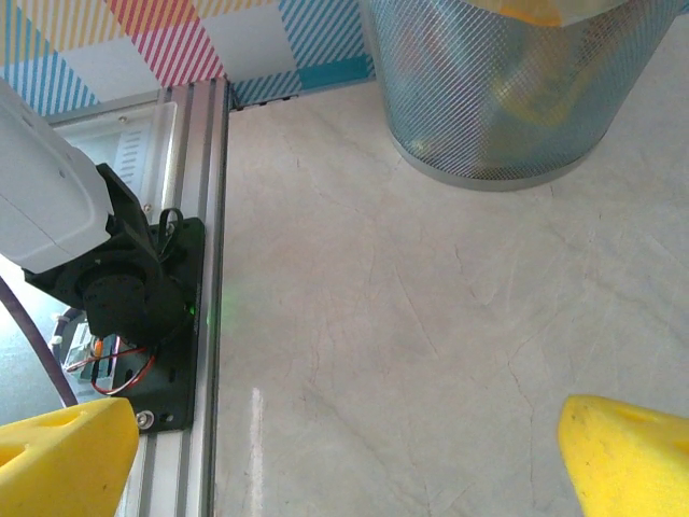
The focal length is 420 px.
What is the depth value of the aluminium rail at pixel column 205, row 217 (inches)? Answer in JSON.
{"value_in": 16.8}

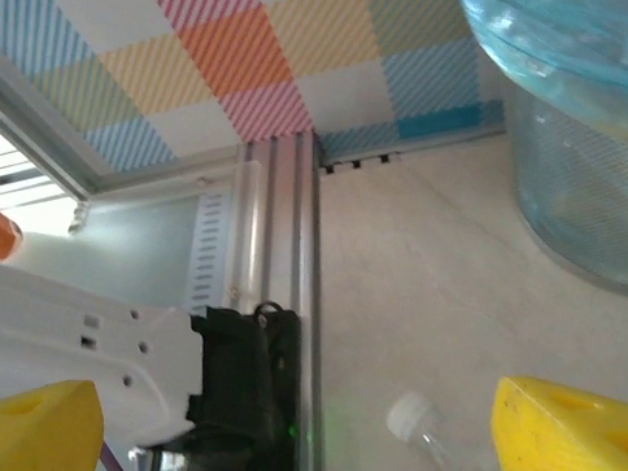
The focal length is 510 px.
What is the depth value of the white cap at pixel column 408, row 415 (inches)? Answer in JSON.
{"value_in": 13.3}

